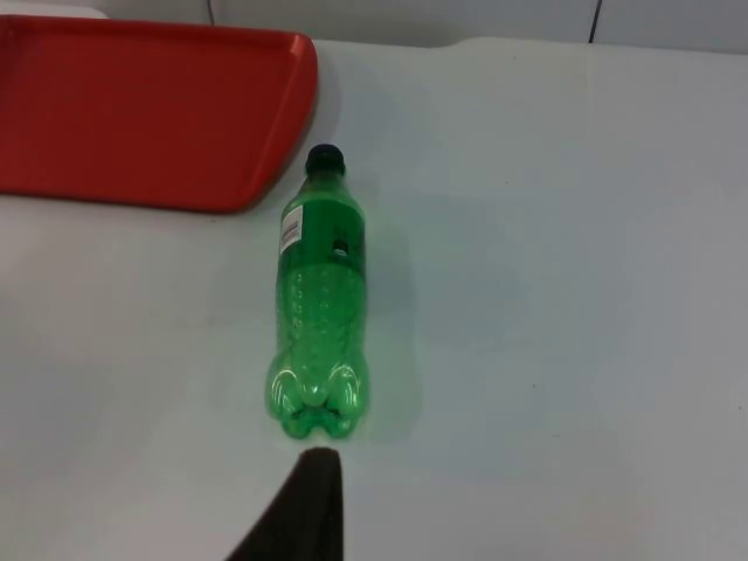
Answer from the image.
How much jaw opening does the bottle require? 2.2 in
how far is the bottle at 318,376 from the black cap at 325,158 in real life 8.1 in
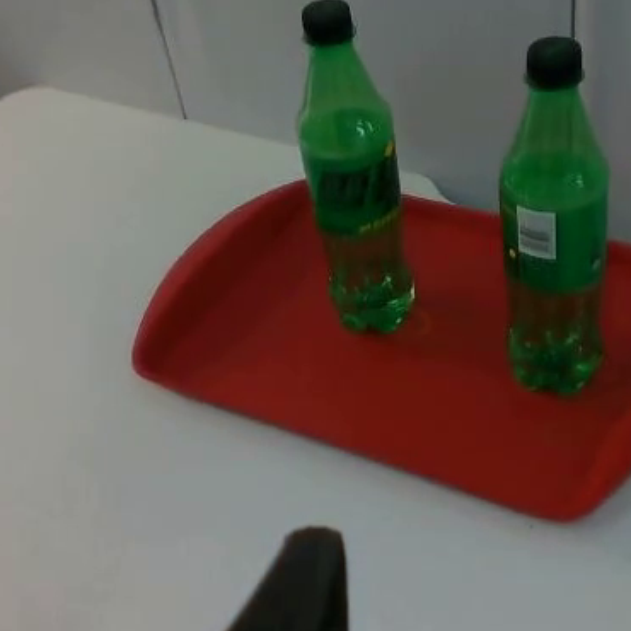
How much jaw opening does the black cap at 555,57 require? 1.1 in
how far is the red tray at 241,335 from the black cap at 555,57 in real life 13.0 in
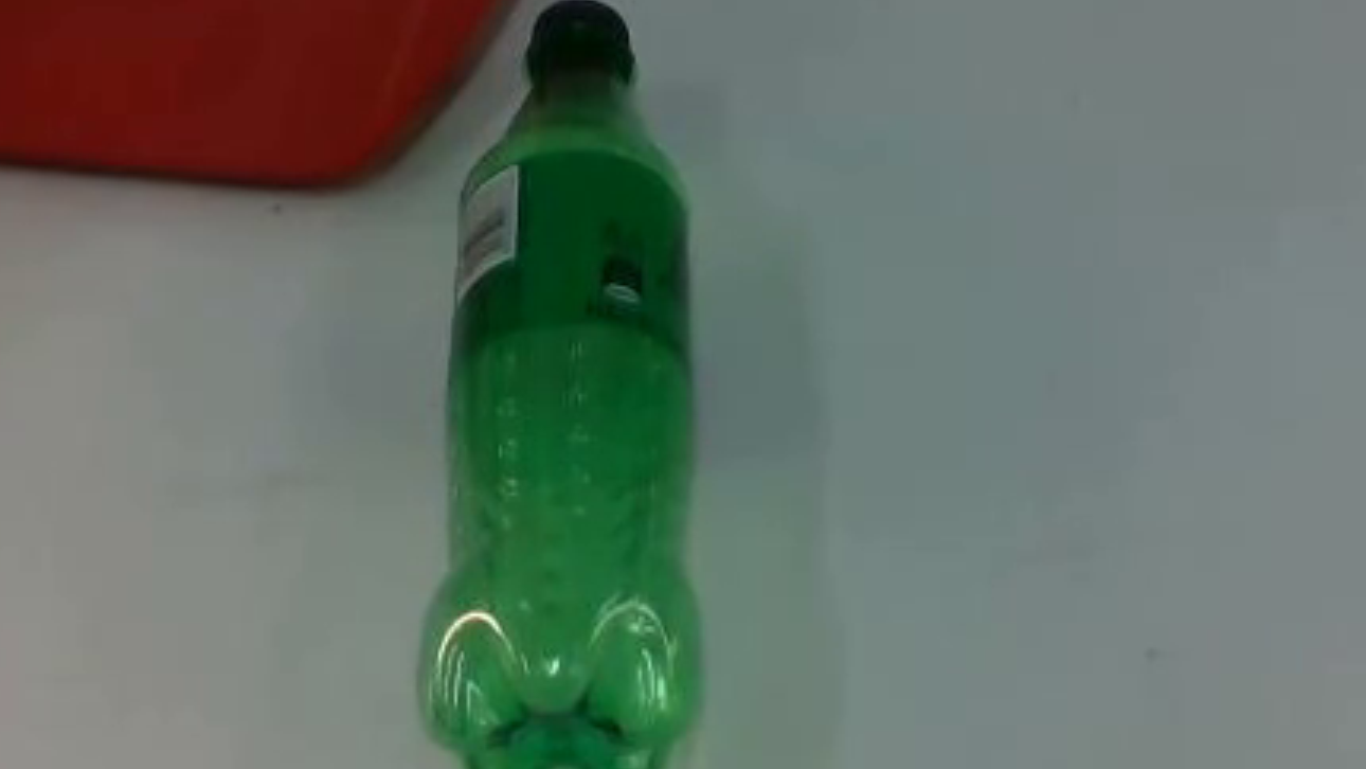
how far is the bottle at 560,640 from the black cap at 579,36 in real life 8.2 in
